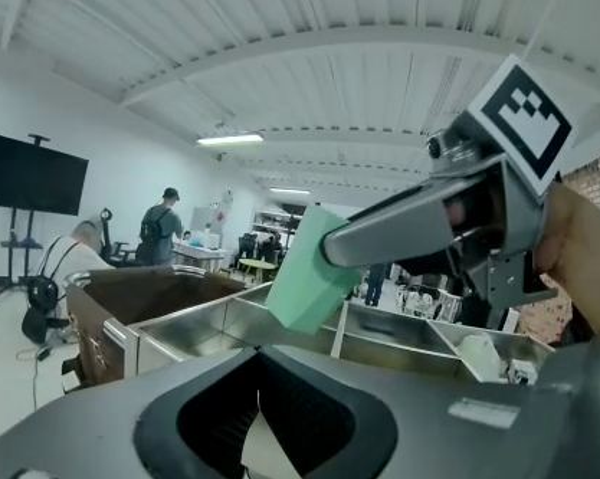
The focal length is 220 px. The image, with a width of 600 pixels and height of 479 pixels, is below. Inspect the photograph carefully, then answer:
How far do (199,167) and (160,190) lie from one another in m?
1.042

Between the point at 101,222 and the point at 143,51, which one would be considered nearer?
the point at 143,51

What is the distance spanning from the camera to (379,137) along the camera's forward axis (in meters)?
2.854

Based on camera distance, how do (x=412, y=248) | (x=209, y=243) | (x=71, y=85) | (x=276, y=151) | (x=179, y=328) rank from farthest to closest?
1. (x=276, y=151)
2. (x=209, y=243)
3. (x=71, y=85)
4. (x=179, y=328)
5. (x=412, y=248)

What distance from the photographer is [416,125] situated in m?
2.539

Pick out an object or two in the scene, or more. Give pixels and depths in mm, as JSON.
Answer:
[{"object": "green faceted block", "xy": [310, 269], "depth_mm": 160}]

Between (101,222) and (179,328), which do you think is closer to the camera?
(179,328)

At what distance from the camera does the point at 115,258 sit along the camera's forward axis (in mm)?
2290

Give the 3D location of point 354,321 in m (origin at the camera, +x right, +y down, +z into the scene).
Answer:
(0.148, 0.215, 0.567)

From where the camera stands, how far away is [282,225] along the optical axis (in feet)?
14.472

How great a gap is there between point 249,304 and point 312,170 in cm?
406.8

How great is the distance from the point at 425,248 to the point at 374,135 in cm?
324.7

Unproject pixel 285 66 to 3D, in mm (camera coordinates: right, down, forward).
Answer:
(-63, -1718, 1820)

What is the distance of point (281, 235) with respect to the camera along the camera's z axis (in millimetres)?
4425

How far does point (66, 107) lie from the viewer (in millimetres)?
1401

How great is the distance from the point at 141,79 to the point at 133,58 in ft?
1.424

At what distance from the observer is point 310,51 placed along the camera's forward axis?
1397mm

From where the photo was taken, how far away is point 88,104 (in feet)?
5.445
